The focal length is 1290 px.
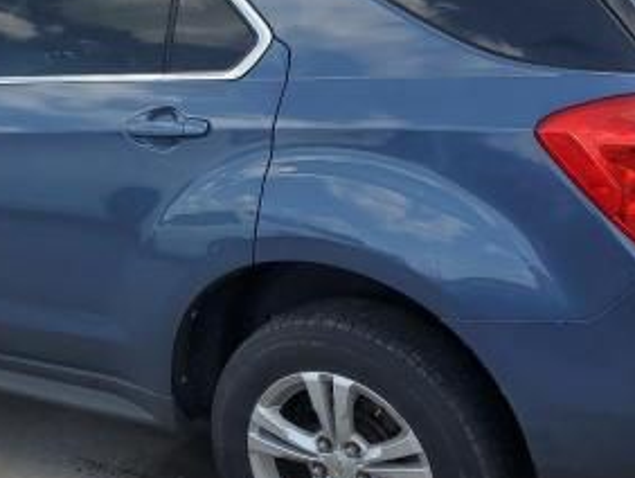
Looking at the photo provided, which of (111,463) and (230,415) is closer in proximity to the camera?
(230,415)

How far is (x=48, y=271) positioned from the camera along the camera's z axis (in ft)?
11.5

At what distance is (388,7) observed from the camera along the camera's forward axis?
3.02m

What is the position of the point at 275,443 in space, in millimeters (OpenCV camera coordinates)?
(-106, 511, 3260)

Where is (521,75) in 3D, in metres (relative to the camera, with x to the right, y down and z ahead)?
(0.44, -0.35, 2.84)

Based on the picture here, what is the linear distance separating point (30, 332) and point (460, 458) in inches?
52.3

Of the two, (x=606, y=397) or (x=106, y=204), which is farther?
(x=106, y=204)

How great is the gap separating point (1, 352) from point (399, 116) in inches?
59.4

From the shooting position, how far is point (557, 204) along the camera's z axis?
2773 mm

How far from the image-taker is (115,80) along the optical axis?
3.36m

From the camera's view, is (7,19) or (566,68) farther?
(7,19)

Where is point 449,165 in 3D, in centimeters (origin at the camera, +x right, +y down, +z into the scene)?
(29, -16, 287)

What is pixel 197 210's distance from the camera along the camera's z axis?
125 inches

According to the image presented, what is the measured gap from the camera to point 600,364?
2.81 m

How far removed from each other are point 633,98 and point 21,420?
2.56 m

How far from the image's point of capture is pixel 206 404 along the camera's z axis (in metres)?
3.54

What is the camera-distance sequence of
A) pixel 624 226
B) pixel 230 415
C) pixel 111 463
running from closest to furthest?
pixel 624 226, pixel 230 415, pixel 111 463

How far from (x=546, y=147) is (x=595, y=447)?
66 centimetres

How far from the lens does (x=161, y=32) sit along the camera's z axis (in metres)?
3.31

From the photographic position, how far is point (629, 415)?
9.28 ft

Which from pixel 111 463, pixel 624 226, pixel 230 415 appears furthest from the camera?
pixel 111 463

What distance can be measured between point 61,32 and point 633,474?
6.07 ft

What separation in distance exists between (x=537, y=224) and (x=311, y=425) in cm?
82
